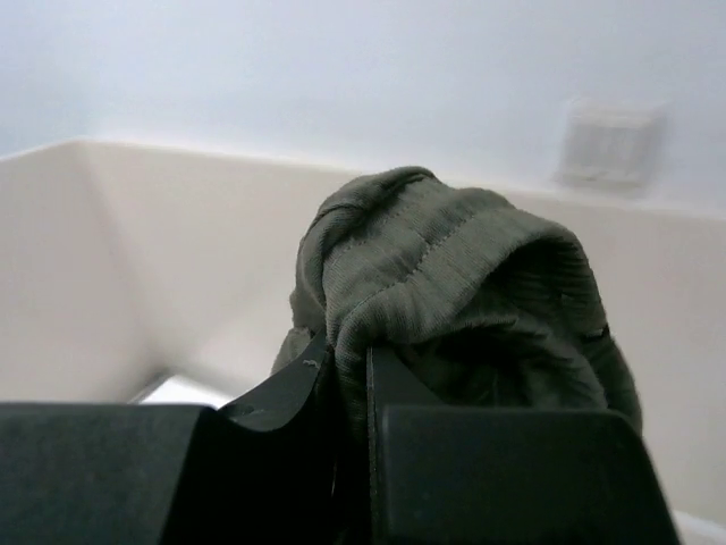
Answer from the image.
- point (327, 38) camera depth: 52.1cm
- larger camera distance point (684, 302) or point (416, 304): Point (684, 302)
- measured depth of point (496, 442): 3.2cm
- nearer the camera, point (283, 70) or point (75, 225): Point (283, 70)
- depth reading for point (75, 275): 83.4cm
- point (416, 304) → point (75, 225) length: 89.2cm
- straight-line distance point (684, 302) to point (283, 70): 54.1cm
